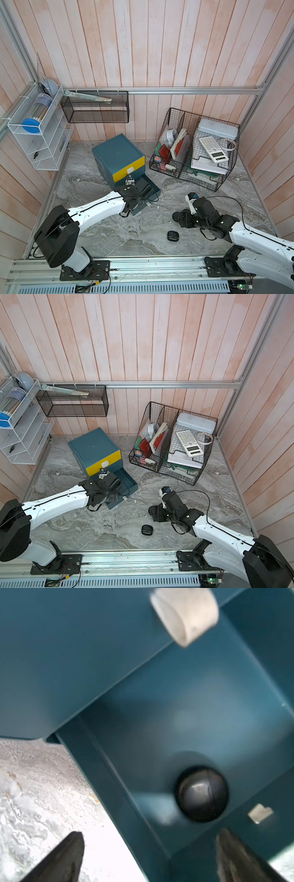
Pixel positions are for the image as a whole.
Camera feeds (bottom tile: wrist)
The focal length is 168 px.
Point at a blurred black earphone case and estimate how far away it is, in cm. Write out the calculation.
Location: (202, 794)
Edge pixels: (180, 809), (225, 782)
Apparent span = √((225 − 180)² + (809 − 782)²) = 52 px
True span ≈ 4.5 cm
Depth = focal length × true span / apparent span = 168 × 4.5 / 52 = 14.5 cm
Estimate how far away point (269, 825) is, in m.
0.119
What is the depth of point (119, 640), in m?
0.068
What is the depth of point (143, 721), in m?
0.170
